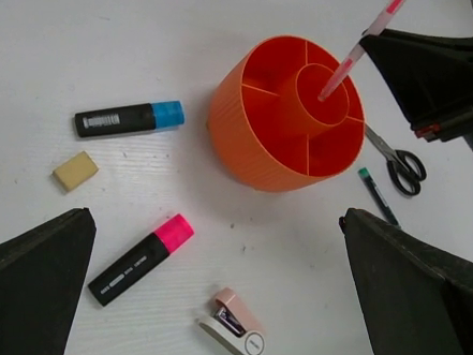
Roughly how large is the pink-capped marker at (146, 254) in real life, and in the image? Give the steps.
Actual size: about 10.3 cm
Edges: (94, 296), (187, 222)
Size in pixels = sqrt((187 - 94)^2 + (296 - 222)^2) = 119 px
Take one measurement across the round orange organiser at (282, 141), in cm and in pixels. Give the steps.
Actual size: about 15.8 cm
Edges: (215, 150), (351, 82)
Size in pixels = sqrt((351 - 215)^2 + (150 - 82)^2) = 152 px
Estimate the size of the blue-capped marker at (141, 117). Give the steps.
Actual size: about 10.3 cm
Edges: (76, 125), (182, 113)
Size in pixels = sqrt((182 - 76)^2 + (125 - 113)^2) = 107 px
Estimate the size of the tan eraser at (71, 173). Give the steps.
Actual size: about 3.3 cm
Edges: (59, 182), (91, 160)
Size in pixels = sqrt((91 - 59)^2 + (182 - 160)^2) = 39 px
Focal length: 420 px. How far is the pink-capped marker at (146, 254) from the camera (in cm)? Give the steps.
Distance from the camera = focal length * actual size / size in pixels = 420 * 10.3 / 119 = 36.4 cm
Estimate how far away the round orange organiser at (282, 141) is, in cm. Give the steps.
Distance from the camera = focal length * actual size / size in pixels = 420 * 15.8 / 152 = 43.7 cm
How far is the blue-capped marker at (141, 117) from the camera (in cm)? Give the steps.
Distance from the camera = focal length * actual size / size in pixels = 420 * 10.3 / 107 = 40.4 cm
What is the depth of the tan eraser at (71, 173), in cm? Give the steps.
Distance from the camera = focal length * actual size / size in pixels = 420 * 3.3 / 39 = 35.5 cm
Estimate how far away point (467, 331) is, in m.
0.073
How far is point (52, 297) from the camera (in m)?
0.116
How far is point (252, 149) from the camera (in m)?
0.376
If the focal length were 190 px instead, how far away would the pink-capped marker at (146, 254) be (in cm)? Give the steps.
Distance from the camera = focal length * actual size / size in pixels = 190 * 10.3 / 119 = 16.4 cm
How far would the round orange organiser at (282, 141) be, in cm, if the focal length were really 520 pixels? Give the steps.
Distance from the camera = focal length * actual size / size in pixels = 520 * 15.8 / 152 = 54.1 cm
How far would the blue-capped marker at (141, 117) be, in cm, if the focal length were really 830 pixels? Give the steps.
Distance from the camera = focal length * actual size / size in pixels = 830 * 10.3 / 107 = 79.9 cm
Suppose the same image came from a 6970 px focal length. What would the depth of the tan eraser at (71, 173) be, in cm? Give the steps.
Distance from the camera = focal length * actual size / size in pixels = 6970 * 3.3 / 39 = 589.8 cm
